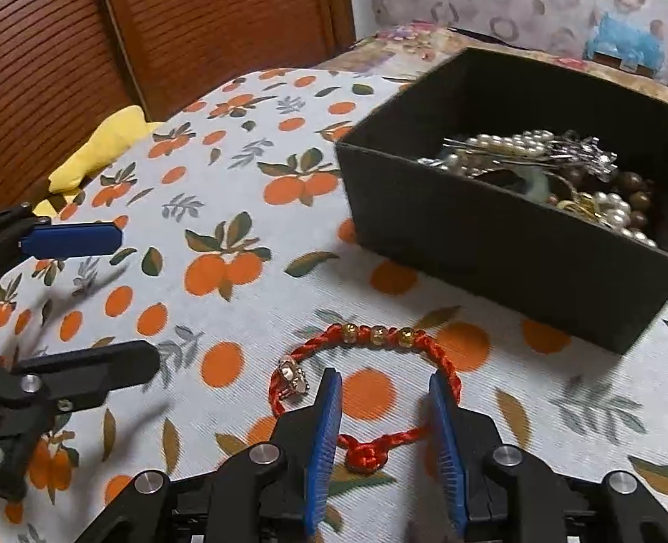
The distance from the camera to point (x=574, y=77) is 0.158 meters.
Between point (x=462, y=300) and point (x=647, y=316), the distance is 0.074 meters.
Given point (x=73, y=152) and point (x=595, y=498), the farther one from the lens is point (x=73, y=152).
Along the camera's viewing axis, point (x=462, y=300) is 0.149 meters out.
